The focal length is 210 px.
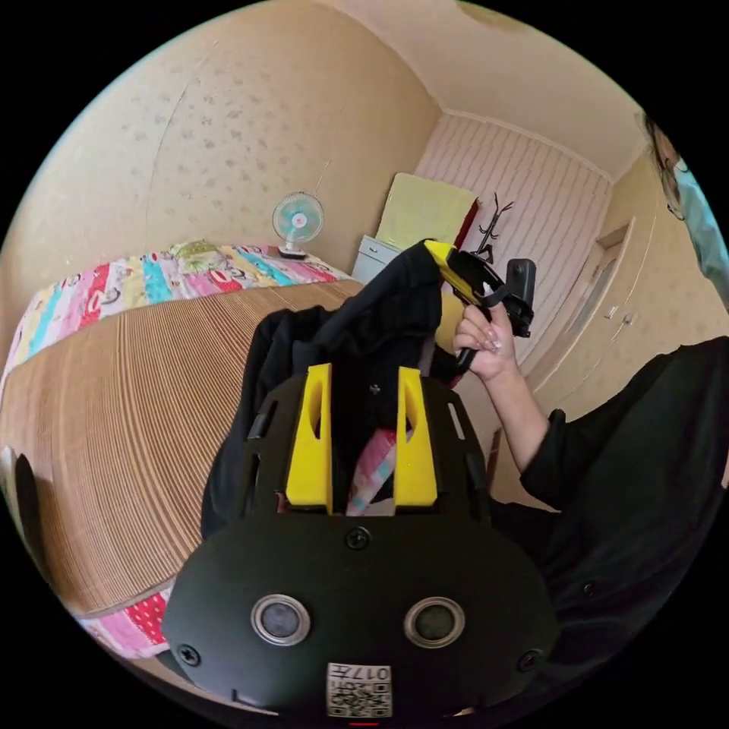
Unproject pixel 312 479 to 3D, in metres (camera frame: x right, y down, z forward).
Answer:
(-0.019, 0.036, 0.066)

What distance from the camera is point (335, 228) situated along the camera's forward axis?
6.787ft

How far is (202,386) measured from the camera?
18.50 inches

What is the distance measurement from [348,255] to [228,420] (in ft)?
8.434

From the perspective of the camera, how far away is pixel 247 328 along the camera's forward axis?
0.726m

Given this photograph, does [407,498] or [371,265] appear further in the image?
[371,265]

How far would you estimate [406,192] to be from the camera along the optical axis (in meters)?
2.058

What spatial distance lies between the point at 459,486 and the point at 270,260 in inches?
70.34

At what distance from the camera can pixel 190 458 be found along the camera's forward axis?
332mm

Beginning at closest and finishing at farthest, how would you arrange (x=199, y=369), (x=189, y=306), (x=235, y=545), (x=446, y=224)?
(x=235, y=545), (x=199, y=369), (x=189, y=306), (x=446, y=224)

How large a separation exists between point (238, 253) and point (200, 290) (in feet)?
2.410

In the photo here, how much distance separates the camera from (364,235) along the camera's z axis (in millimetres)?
2368

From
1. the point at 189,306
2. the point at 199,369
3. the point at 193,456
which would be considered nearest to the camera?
the point at 193,456

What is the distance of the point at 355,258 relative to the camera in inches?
101.32

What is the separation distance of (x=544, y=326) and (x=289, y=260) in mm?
3079

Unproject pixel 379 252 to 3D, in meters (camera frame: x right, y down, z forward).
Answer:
(0.144, -1.476, 2.380)

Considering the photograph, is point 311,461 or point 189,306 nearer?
point 311,461

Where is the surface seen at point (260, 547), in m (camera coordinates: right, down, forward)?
(-0.028, 0.046, 0.041)

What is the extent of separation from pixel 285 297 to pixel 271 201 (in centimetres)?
121.1

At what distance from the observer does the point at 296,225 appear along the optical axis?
141.6cm

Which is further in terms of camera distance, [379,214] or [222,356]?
[379,214]

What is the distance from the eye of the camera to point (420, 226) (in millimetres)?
2174

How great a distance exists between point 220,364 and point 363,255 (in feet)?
8.054
